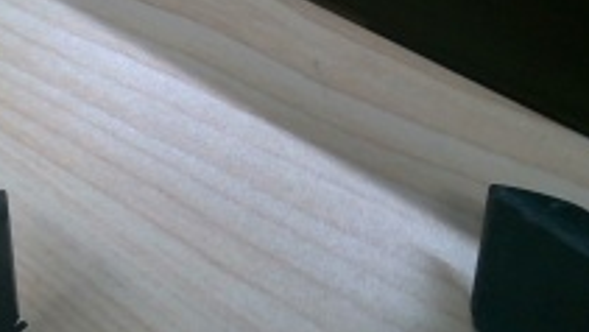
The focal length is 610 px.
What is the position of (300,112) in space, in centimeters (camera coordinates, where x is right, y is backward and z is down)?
(0.1, -12.4, -1.1)

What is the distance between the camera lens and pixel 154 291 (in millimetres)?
103

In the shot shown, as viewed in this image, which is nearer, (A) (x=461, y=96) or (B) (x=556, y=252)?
(B) (x=556, y=252)

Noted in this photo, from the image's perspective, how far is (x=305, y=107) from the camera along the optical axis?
0.409ft

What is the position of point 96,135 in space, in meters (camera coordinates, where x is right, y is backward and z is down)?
(-0.039, -0.117, -0.006)

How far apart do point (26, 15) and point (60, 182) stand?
45mm

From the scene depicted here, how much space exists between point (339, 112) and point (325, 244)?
0.093 feet

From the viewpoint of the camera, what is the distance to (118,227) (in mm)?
108

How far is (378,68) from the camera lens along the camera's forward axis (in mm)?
131

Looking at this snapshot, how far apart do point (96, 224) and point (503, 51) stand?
83mm

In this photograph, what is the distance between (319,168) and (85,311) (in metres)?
0.051

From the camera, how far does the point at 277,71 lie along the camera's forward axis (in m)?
0.128

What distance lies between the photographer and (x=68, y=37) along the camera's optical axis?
0.419 ft

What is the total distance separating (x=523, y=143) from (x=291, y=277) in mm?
53

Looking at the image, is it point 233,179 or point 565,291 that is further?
point 233,179

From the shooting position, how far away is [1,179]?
11.0 cm

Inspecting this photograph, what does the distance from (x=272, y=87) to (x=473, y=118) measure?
0.040 m

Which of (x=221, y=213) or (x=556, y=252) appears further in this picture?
(x=221, y=213)

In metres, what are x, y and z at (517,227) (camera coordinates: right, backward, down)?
(0.028, -0.085, 0.008)

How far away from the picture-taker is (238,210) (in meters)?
0.112

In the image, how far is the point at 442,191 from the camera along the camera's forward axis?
118mm
